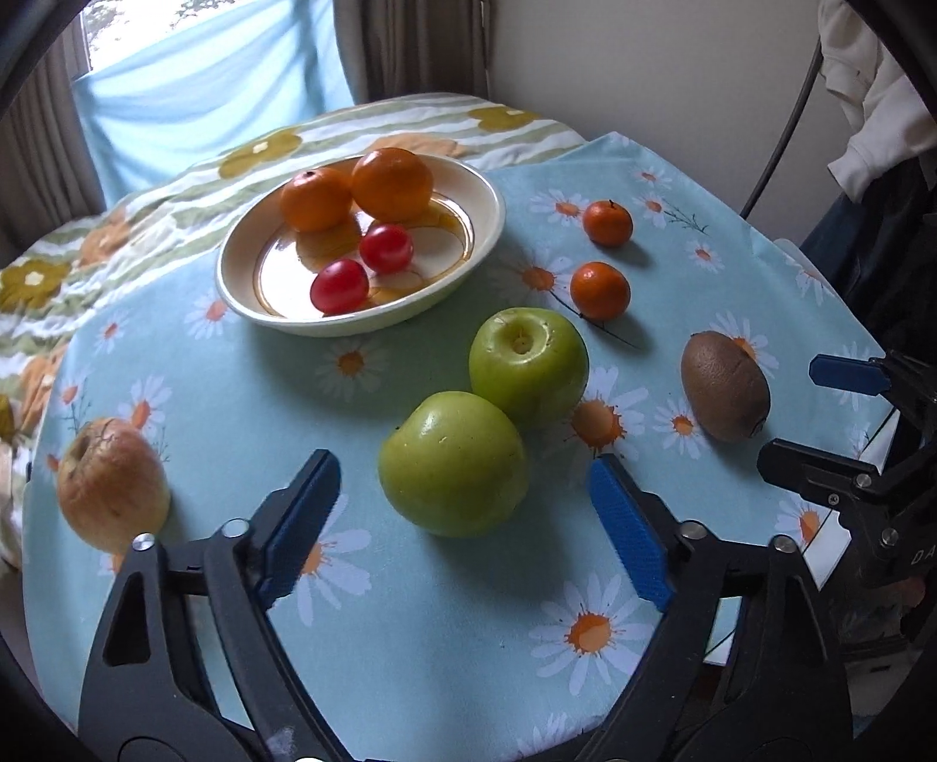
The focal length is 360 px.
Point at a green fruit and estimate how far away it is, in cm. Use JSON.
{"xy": [454, 469], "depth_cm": 11.1}
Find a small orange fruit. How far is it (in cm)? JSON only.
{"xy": [600, 289], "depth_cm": 18.7}
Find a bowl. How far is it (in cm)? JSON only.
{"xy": [268, 265], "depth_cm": 22.8}
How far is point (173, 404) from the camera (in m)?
0.172
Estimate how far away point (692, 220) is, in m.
0.285
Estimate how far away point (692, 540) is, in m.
0.063
